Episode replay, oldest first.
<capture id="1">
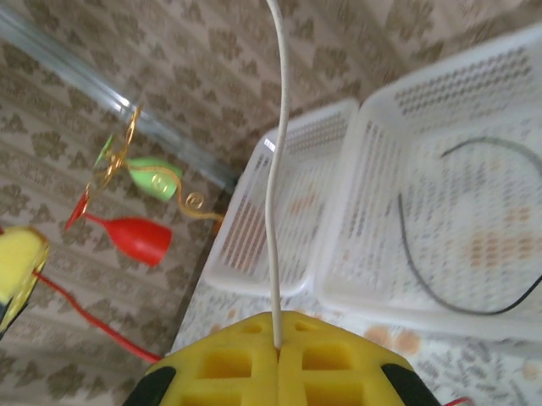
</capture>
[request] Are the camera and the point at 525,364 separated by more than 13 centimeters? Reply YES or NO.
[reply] YES
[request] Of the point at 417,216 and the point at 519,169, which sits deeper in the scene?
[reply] the point at 417,216
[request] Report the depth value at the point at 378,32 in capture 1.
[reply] 49.3 centimeters
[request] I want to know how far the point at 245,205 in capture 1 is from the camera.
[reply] 66.9 centimeters
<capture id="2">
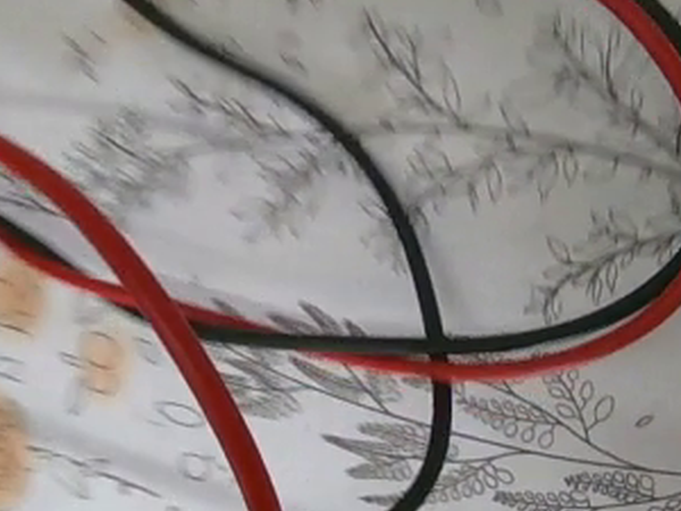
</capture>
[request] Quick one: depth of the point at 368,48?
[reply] 16.5 centimeters
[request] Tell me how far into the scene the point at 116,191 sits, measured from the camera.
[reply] 18.3 centimeters
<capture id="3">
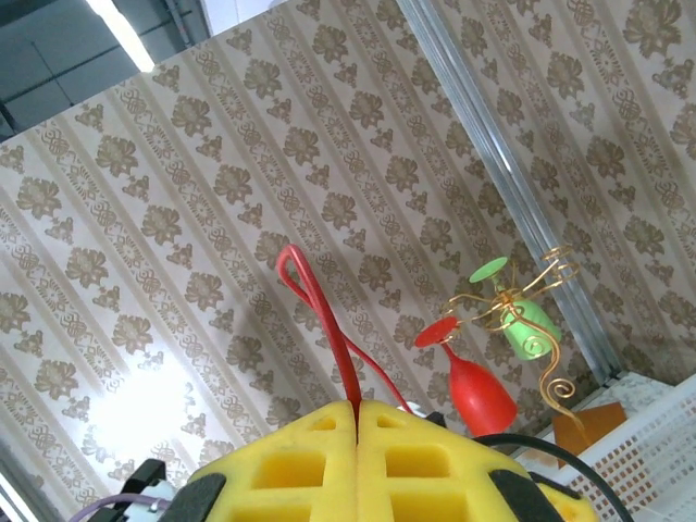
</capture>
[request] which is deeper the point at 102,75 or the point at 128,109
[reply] the point at 102,75
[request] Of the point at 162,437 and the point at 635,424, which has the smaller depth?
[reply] the point at 635,424
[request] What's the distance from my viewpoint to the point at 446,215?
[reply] 82.5 centimeters
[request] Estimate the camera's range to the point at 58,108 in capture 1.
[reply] 73.3 centimeters
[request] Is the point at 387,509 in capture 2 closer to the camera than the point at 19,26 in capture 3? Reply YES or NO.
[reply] YES
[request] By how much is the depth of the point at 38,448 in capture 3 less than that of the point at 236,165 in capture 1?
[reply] 24.7 centimeters
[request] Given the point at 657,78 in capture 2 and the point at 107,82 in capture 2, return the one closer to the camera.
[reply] the point at 657,78 in capture 2
